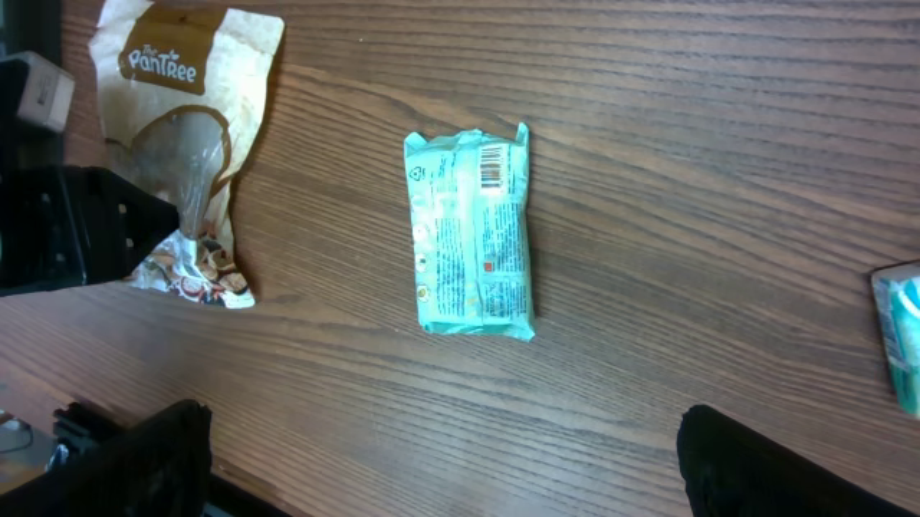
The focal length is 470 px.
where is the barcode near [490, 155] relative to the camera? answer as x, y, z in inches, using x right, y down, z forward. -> (0.8, -2.3, 10.6)
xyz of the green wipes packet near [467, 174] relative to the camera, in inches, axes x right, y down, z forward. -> (0.3, -1.9, 10.7)
